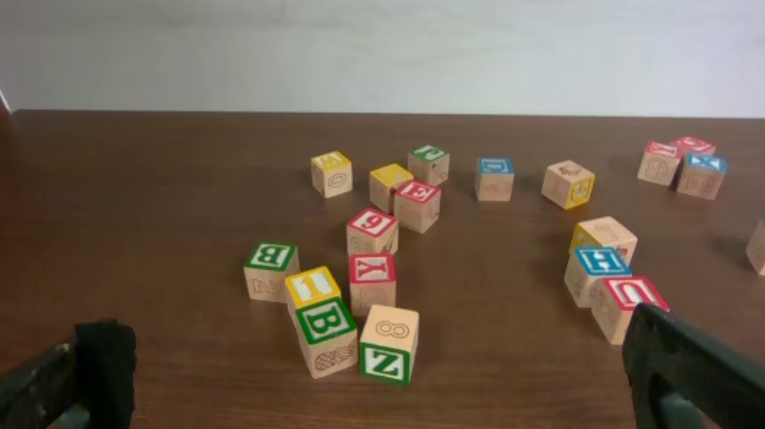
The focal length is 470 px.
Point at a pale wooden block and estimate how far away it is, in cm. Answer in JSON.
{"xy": [391, 327], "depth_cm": 27.3}
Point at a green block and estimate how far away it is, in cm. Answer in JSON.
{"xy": [385, 361], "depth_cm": 26.9}
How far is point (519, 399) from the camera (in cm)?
26.6
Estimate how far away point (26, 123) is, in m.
0.620
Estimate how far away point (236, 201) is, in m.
0.448
